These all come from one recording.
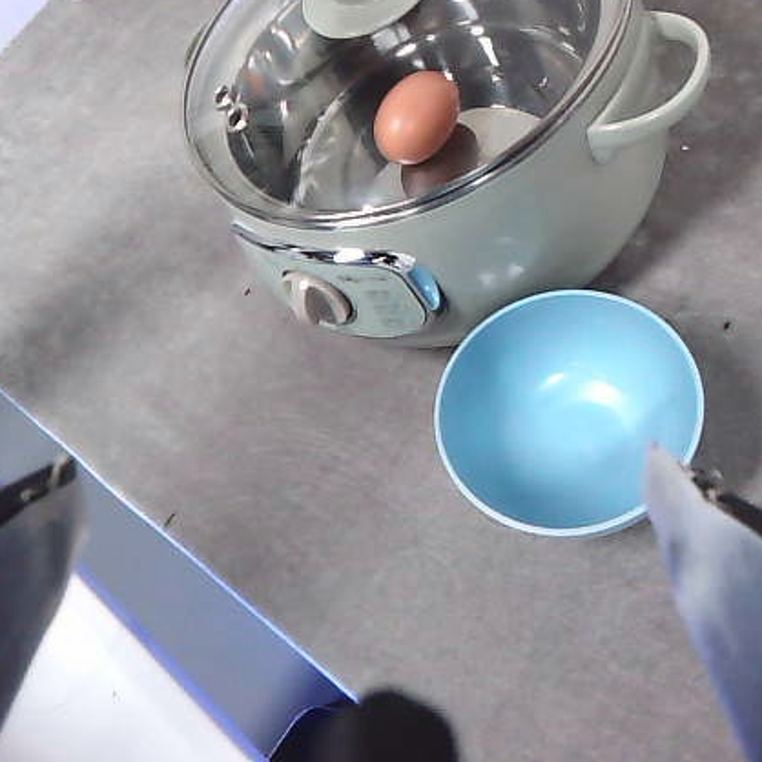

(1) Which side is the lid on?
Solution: right
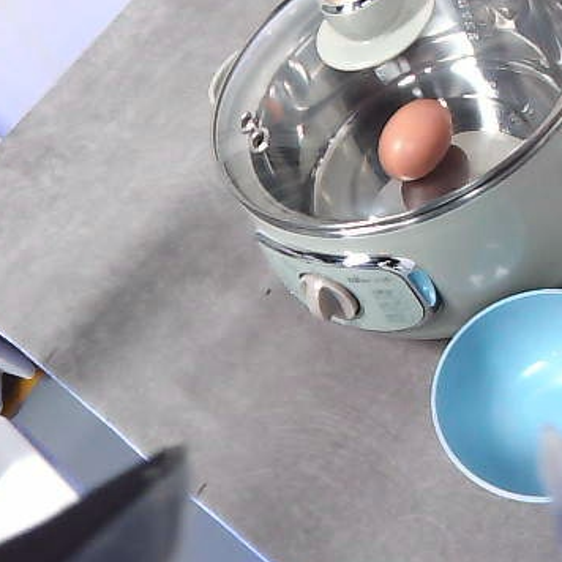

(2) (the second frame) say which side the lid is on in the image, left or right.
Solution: right
